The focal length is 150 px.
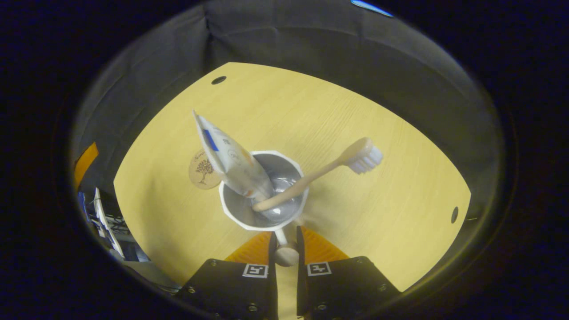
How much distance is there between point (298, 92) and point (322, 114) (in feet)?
0.36

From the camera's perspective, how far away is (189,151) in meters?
0.32

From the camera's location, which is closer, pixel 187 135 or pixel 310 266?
pixel 310 266

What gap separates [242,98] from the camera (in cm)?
34.5

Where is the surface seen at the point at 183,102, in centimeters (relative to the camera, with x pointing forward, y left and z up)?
(39.8, 36.4, 30.5)

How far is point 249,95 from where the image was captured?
346mm

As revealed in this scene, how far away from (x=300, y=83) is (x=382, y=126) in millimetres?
251

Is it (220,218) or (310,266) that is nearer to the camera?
(310,266)

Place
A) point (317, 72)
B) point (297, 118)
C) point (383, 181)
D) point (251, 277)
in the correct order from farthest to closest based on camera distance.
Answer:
point (317, 72), point (297, 118), point (383, 181), point (251, 277)

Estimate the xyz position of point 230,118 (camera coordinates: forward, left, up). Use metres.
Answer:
(0.323, 0.122, 0.157)

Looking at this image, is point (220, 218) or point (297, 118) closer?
point (220, 218)

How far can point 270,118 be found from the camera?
300mm

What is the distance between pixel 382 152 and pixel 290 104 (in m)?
0.23

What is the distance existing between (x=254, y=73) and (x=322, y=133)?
1.231 feet

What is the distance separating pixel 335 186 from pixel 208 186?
237 millimetres

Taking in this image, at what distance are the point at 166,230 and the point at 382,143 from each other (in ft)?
1.76

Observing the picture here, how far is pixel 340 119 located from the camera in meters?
0.27

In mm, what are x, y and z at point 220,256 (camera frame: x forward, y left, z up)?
(214, 111, -174)

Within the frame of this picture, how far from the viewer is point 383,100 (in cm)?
30.0

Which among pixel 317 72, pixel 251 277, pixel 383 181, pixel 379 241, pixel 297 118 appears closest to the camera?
pixel 251 277

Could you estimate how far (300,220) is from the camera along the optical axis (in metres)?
0.22

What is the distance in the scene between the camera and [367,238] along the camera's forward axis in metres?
0.18

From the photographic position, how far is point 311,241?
0.11 m
